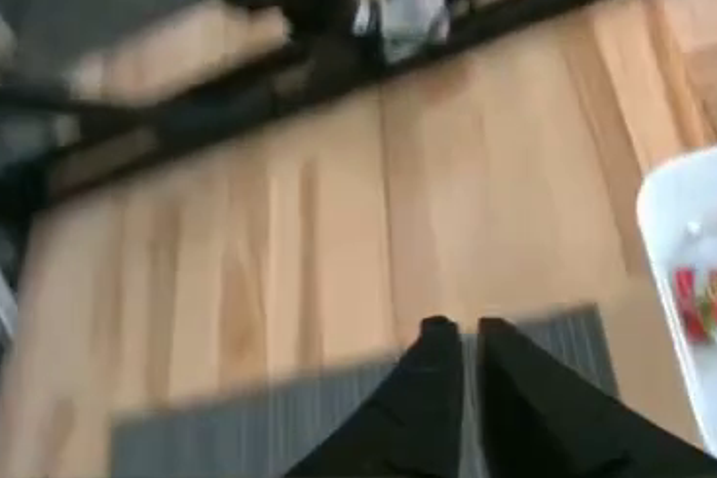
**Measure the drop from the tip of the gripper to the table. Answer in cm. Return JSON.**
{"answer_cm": 24.3}

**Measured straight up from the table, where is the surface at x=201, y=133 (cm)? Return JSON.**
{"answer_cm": 2.0}

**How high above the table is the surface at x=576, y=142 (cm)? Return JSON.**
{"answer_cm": 0.0}

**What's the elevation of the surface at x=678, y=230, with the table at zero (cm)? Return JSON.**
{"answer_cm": 5.9}

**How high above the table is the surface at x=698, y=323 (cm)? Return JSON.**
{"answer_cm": 2.8}

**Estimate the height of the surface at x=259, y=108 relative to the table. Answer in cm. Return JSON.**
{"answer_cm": 2.1}

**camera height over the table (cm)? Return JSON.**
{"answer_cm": 34.4}

